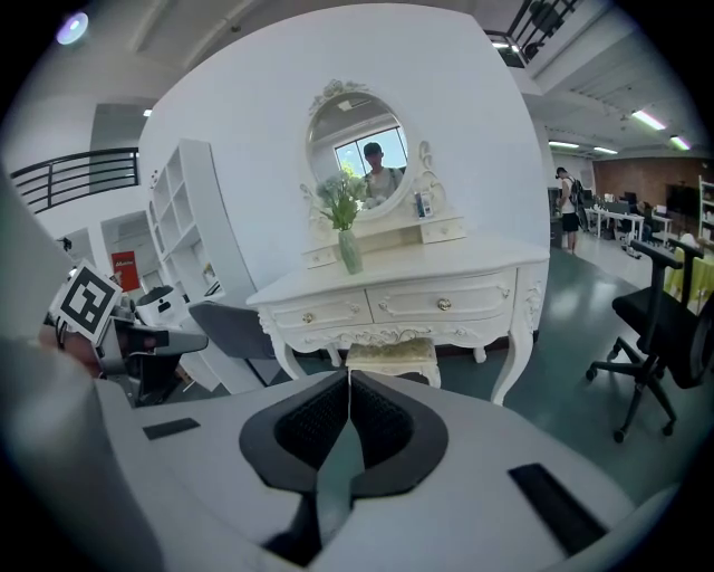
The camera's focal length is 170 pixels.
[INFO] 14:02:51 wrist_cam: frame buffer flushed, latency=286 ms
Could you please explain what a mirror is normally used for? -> A mirror is normally used for looking at one's own reflection, such as when grooming or getting dressed.
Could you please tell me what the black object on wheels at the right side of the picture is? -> It is a black office chair with armrests.
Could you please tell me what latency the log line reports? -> The log line reports a latency of 286 ms.
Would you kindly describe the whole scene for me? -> The photo shows a wide, fisheye view of an indoor workspace, with ornate white furniture against a pale curved wall in the middle. Shelves and some equipment with a black-and-white square marker are on the left, while an office area with desks and a standing person is on the right. Dark gripper jaws are visible at the bottom.
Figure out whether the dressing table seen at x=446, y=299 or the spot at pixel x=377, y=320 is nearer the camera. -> The dressing table seen at x=446, y=299.
